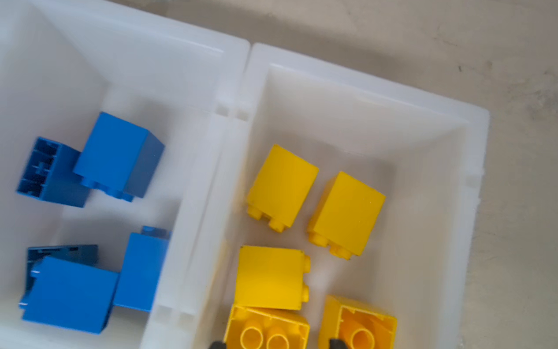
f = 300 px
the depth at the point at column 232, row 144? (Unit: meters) 0.138 m
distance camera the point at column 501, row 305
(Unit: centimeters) 20.6 cm
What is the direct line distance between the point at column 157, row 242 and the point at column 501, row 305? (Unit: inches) 9.2 in
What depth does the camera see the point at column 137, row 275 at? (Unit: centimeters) 16.6 cm
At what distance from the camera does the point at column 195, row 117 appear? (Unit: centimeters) 21.9 cm
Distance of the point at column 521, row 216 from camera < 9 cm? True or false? false
